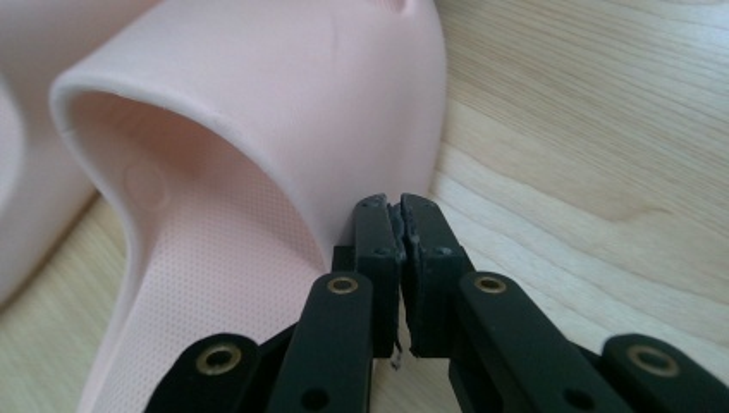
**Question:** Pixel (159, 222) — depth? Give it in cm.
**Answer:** Approximately 16.1 cm

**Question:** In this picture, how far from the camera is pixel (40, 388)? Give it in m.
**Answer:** Approximately 0.156 m

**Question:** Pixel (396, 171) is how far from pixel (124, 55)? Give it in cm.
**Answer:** Approximately 7.7 cm

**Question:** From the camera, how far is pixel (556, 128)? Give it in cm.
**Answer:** Approximately 14.5 cm

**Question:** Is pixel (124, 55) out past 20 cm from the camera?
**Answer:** No

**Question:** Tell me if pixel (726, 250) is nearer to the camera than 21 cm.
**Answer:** Yes

